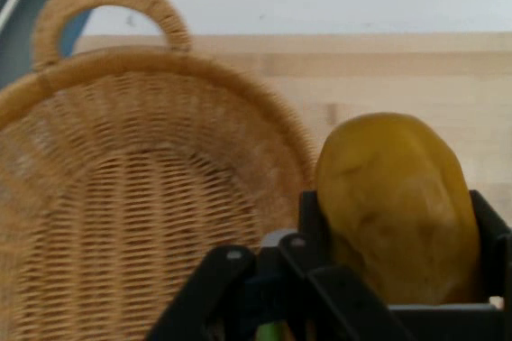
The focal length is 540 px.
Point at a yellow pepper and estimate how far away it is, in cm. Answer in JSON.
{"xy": [395, 206], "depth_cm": 14.8}
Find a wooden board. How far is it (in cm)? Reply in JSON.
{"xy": [397, 80], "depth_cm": 44.4}
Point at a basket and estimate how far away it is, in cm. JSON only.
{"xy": [136, 187], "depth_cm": 40.3}
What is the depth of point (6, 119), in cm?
37.1
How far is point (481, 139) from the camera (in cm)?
41.7
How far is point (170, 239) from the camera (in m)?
0.384
